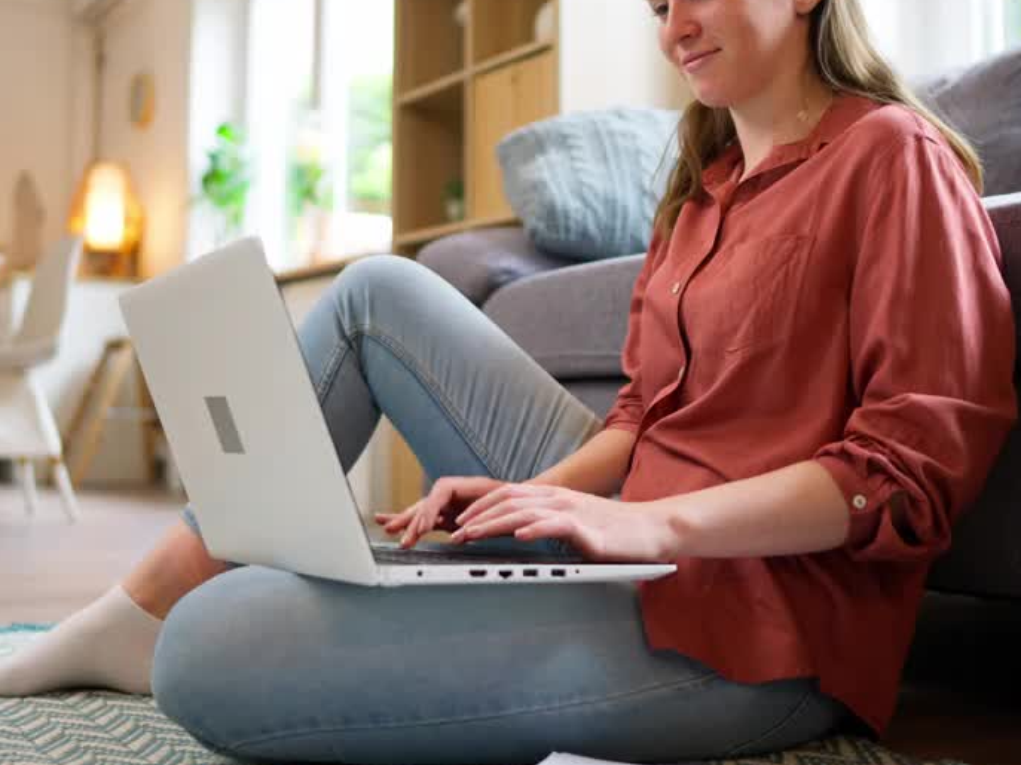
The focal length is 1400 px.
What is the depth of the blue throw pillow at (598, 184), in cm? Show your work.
Edges: (495, 153), (676, 153)
Real span ≈ 31.3 cm
Span in the image = 676 - 495 = 181 px
Depth = focal length * real span / span in the image = 1400 * 31.3 / 181 = 242.1 cm
